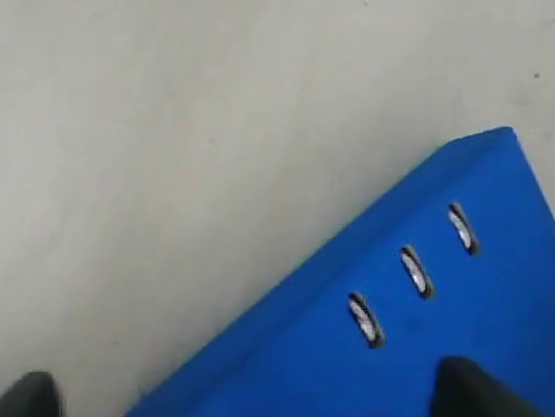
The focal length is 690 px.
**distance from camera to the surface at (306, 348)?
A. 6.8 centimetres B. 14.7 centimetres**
B

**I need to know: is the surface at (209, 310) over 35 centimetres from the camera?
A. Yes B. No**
B

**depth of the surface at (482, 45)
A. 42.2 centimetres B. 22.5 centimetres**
B

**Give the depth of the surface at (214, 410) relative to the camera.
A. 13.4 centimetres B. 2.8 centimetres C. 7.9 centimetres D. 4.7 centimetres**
A

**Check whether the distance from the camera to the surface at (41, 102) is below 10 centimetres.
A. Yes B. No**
B

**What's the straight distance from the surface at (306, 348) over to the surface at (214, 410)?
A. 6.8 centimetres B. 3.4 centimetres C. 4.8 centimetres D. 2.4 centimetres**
D

